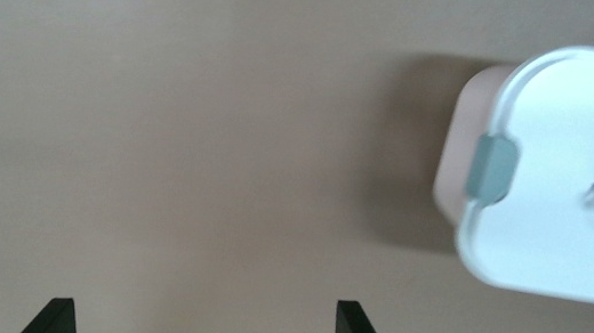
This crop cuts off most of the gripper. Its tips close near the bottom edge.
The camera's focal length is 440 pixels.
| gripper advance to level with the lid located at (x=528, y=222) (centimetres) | 26 |
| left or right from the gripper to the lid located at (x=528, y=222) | right |
